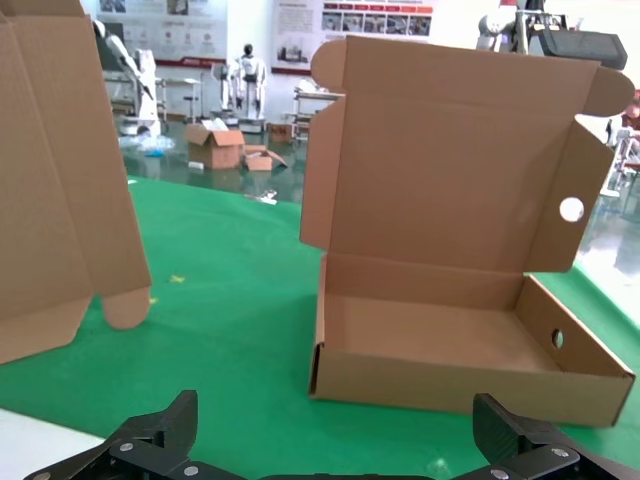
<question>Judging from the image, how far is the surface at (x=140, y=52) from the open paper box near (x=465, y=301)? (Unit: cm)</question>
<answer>497.8 centimeters</answer>
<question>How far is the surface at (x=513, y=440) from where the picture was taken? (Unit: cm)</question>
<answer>The depth is 11.6 centimeters.</answer>
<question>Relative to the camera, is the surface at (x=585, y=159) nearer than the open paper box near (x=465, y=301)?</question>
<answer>Yes.</answer>
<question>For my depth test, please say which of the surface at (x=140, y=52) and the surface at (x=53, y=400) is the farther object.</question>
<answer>The surface at (x=140, y=52), I'd say.</answer>
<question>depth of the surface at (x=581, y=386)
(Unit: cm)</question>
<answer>Its depth is about 28.6 centimeters.</answer>
